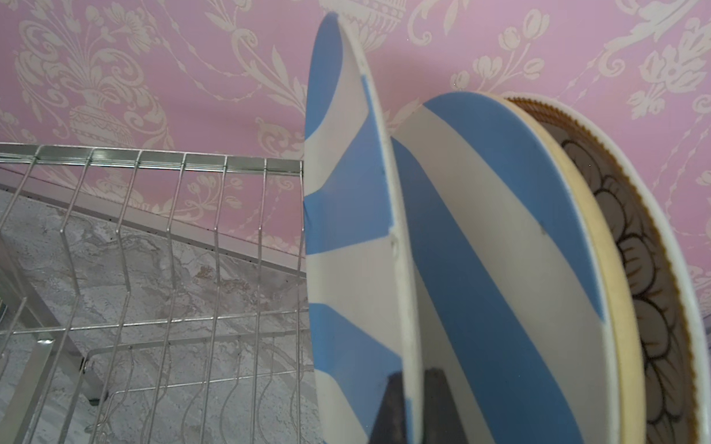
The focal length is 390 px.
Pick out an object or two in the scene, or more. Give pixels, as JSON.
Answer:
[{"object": "racked striped plate", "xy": [491, 224]}, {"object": "held striped plate", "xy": [355, 224]}, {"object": "dish rack", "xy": [127, 218]}]

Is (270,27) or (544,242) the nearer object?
(544,242)

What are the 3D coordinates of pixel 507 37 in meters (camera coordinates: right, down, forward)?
(0.136, -0.153, 0.315)

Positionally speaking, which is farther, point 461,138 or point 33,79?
point 33,79

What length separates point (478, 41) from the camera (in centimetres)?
32.4

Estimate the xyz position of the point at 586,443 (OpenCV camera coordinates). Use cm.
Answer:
(5.7, 5.1, 9.4)

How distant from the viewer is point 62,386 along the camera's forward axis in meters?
0.480

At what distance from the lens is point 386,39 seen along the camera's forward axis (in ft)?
1.134

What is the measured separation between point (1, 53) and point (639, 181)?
24.53 inches

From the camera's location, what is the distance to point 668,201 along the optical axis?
1.297ft

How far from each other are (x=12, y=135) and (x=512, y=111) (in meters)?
0.680

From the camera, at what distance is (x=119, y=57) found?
438mm

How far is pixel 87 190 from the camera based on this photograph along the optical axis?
2.046 ft

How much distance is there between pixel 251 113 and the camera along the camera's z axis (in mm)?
449

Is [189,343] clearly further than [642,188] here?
Yes

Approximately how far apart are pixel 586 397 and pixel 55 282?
60.6 centimetres

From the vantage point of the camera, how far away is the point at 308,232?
0.185 meters

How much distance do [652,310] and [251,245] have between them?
56.9 cm
